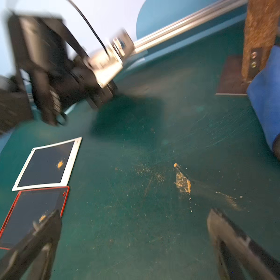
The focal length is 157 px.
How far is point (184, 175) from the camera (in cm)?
32.6
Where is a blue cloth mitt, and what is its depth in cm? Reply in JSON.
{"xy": [278, 97], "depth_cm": 25.5}
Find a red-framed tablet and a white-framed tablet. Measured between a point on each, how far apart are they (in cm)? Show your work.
Red-framed tablet: at (33, 213), depth ≈ 44.8 cm
White-framed tablet: at (45, 167), depth ≈ 54.6 cm
Difference in the image plane ≈ 10.5 cm
Depth difference = 54.6 − 44.8 = 9.8 cm
Straight-line distance = √(difference in the image plane² + depth difference²) = √(10.5² + 9.8²) = 14.4 cm
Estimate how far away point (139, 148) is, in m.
0.416
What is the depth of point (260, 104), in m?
0.301
